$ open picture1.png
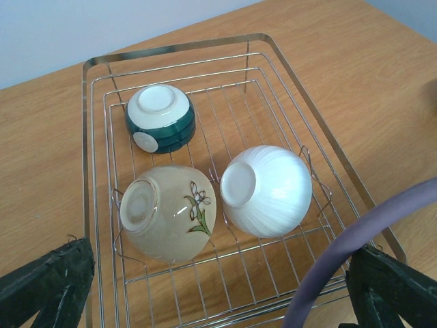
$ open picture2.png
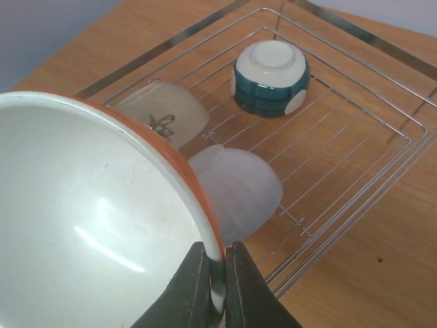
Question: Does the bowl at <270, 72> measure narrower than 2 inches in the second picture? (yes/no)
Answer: no

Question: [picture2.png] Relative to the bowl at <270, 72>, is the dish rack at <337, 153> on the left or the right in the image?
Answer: right

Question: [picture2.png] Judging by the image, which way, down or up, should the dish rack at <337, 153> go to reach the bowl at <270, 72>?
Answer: up

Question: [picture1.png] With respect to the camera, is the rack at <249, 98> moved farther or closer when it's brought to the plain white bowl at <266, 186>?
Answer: closer

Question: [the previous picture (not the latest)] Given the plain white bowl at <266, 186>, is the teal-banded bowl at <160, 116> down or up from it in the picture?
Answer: up

